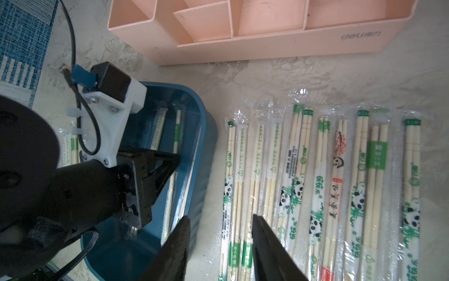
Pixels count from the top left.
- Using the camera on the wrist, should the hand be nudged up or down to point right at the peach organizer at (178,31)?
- up
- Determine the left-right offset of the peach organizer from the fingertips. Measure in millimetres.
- left 62 mm
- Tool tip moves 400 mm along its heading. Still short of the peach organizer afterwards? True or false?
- false
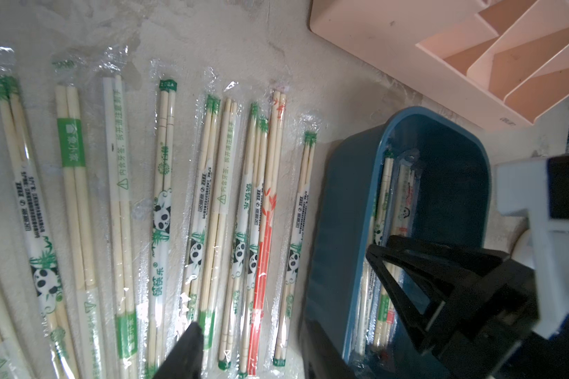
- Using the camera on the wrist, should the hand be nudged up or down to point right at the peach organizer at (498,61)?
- up
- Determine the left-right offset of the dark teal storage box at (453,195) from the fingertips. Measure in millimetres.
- right 207 mm
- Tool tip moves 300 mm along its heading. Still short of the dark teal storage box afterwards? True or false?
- false
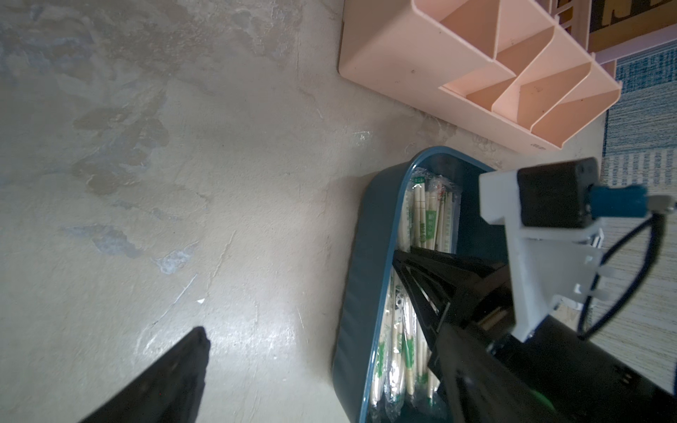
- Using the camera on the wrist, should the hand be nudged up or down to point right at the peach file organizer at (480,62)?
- up
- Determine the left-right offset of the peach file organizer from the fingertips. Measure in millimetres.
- right 109 mm
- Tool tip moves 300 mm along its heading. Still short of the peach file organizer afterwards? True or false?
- false
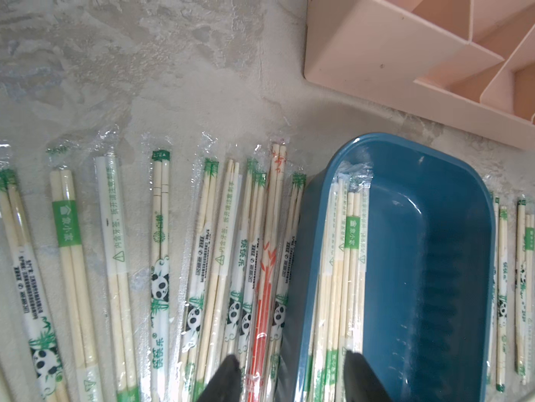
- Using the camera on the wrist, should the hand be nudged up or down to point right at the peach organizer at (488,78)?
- up
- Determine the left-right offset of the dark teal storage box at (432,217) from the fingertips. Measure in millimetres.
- right 134 mm
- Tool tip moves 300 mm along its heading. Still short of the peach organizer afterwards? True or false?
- false
